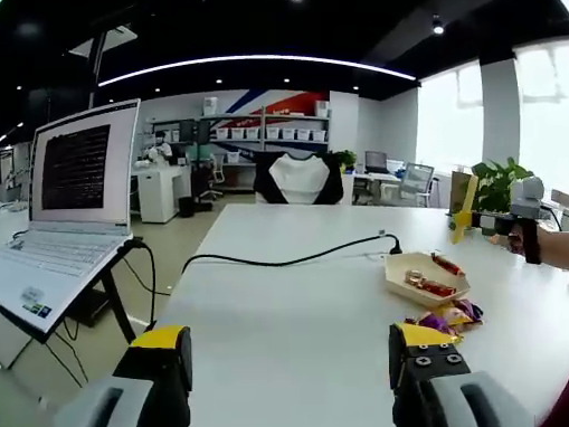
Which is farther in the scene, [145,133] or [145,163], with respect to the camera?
[145,133]

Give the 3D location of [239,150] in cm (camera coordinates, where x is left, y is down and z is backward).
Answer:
(96.5, -136.3, -488.8)

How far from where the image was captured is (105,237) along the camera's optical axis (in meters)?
0.32

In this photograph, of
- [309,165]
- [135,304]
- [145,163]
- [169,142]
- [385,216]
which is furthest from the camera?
[169,142]

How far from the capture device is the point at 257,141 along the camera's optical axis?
4.81 m

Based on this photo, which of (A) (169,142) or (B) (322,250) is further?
(A) (169,142)

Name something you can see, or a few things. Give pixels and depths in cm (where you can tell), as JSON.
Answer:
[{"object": "container", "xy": [427, 276]}, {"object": "white table", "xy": [285, 315], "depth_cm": 35.7}]

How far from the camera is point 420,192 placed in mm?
2440

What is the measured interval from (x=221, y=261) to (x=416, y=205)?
2.48m

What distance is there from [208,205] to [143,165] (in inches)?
50.60

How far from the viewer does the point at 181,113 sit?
4.71m

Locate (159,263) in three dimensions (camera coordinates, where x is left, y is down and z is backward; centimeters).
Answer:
(119.4, 45.8, -197.5)

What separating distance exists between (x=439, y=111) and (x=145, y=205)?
469.6 cm

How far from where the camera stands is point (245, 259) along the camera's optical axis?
54.9 cm

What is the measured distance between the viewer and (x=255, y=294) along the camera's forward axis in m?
0.41

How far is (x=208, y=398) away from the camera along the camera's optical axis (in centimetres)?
19.5

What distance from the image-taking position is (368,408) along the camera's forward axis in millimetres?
182

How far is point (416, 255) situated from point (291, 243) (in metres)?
0.34
